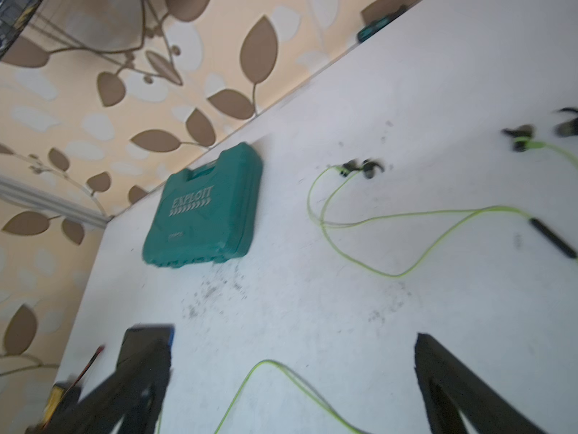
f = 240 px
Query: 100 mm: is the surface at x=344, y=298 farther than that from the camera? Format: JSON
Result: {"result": true}
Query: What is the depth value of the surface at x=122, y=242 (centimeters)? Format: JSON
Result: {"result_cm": 68.5}
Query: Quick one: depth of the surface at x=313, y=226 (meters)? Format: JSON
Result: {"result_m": 0.341}
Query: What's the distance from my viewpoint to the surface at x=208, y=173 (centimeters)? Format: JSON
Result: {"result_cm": 48.7}
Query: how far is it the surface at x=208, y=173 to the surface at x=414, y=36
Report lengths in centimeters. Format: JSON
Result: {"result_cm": 41.1}
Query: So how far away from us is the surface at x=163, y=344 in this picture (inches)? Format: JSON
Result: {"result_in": 3.7}
